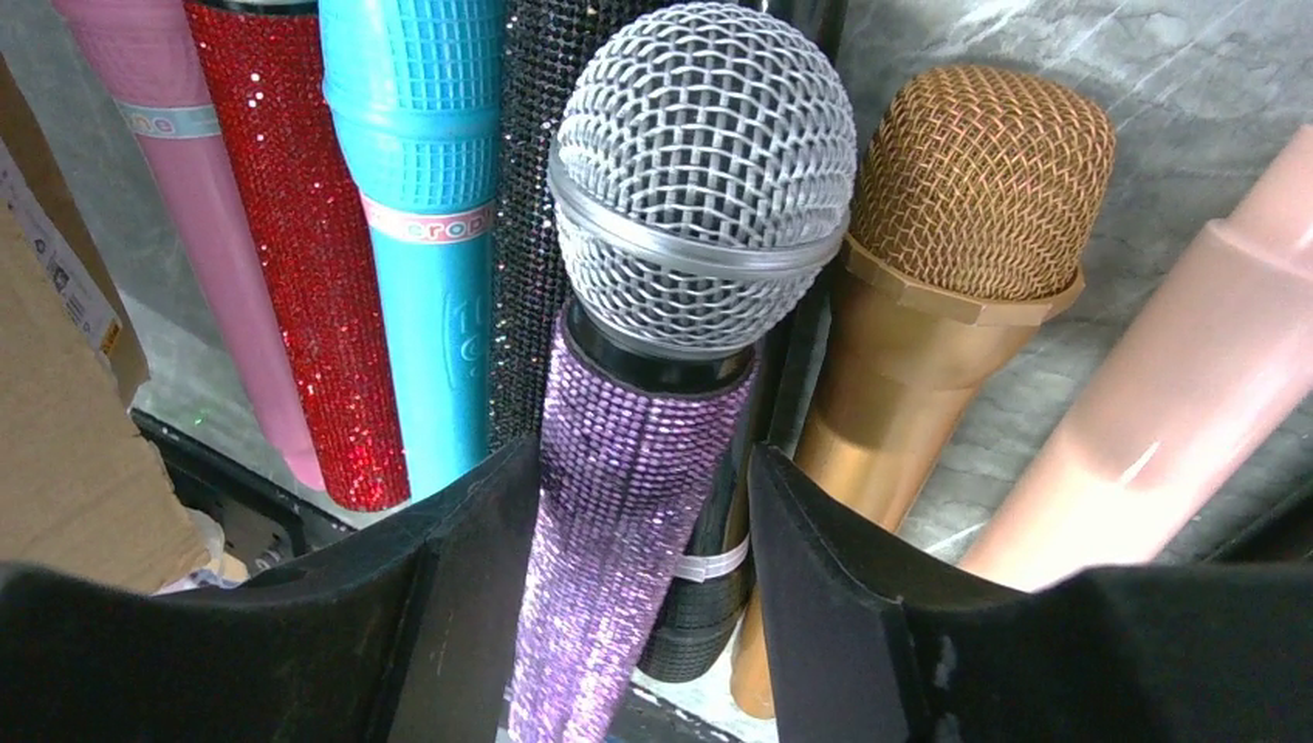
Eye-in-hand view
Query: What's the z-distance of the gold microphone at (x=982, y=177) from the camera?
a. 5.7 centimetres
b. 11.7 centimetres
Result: b
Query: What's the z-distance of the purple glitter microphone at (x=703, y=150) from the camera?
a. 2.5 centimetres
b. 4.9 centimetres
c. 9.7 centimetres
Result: c
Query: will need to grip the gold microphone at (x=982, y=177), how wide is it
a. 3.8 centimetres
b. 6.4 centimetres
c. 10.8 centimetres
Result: a
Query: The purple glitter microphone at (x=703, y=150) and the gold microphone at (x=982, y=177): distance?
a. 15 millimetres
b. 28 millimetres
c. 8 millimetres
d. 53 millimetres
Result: d
